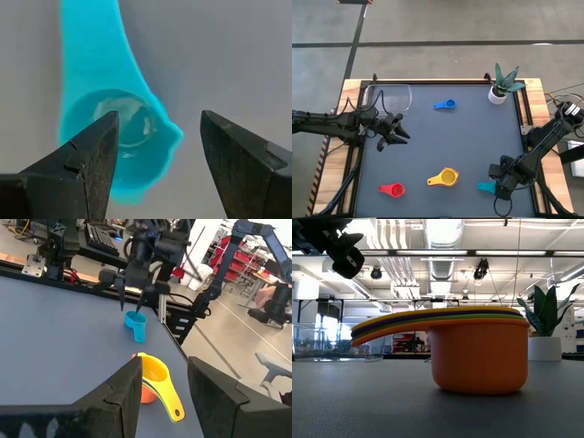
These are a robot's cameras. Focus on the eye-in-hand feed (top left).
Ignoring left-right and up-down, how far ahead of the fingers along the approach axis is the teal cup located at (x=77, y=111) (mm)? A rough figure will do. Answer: 33
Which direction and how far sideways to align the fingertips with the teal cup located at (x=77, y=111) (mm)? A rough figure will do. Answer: 47 to the left
